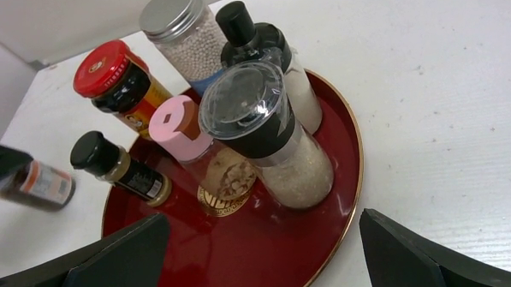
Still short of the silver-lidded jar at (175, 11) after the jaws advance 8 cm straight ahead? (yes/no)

yes

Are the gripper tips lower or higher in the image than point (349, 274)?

In the image, the gripper tips appear higher than point (349, 274).

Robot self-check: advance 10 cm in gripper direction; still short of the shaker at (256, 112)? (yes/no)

no

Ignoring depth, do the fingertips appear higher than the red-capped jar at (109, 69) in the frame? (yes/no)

No.

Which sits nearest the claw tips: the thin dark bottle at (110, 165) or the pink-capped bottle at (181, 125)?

It would be the pink-capped bottle.

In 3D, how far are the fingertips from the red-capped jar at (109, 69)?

It's 24.1 cm.

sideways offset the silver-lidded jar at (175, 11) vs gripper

About 7.4 cm to the left, I think.

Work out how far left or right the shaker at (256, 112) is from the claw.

Estimate: 0.6 cm to the left.

